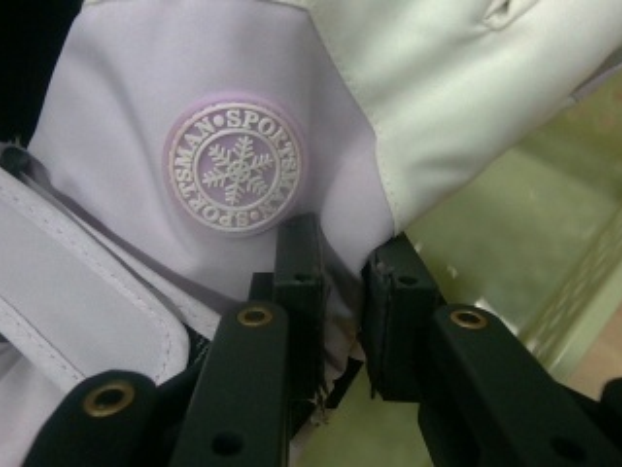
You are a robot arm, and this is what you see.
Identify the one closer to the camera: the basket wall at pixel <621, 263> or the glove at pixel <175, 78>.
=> the glove
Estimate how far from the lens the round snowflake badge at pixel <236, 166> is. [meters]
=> approx. 0.084 meters
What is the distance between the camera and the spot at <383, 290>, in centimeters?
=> approx. 7.9 centimeters
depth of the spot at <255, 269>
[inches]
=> approx. 3.6 inches
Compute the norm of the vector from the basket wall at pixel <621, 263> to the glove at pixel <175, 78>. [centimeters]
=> approx. 12.8 centimeters
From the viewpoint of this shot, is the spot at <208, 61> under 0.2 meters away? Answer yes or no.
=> yes
